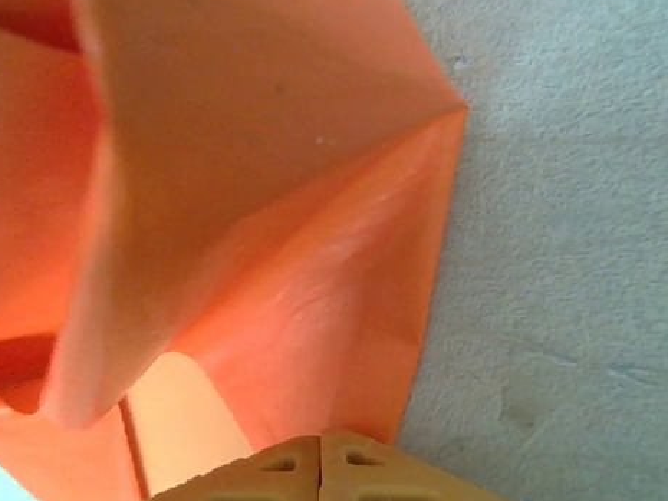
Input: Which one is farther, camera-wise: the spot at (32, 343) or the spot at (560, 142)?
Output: the spot at (32, 343)
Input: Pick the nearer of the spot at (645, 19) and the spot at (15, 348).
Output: the spot at (645, 19)
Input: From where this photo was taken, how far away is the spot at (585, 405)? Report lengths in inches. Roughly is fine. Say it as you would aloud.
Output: three inches
